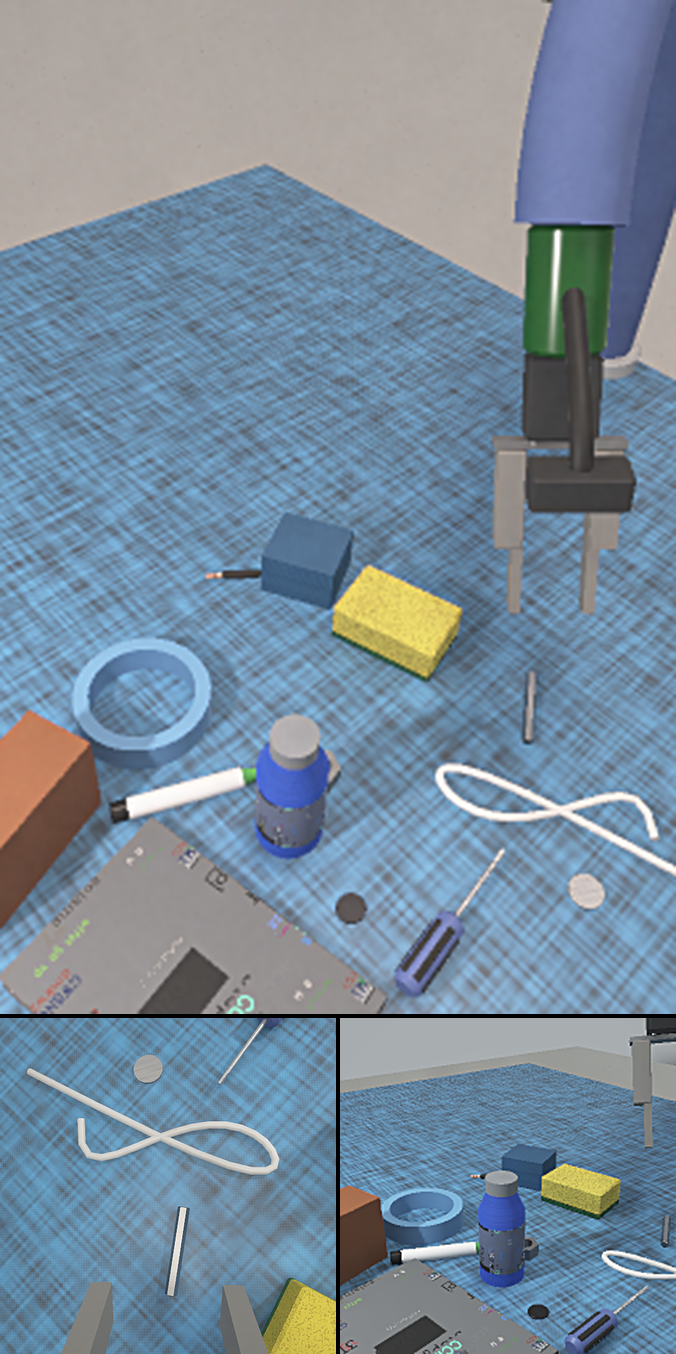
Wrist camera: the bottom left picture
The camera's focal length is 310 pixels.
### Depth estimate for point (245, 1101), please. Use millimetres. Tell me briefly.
232 millimeters from the camera.

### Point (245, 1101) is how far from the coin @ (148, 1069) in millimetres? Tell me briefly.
Somewhere around 79 millimeters.

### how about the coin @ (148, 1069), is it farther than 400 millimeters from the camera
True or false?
False

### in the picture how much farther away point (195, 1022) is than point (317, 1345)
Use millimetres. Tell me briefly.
Just about 71 millimeters.

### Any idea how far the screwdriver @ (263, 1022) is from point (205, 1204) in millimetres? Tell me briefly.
Roughly 140 millimeters in a straight line.

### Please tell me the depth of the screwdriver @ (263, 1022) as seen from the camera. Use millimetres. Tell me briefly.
The camera is 226 millimeters from the screwdriver @ (263, 1022).

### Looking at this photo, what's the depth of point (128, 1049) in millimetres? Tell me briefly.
It's roughly 250 millimeters from the lens.

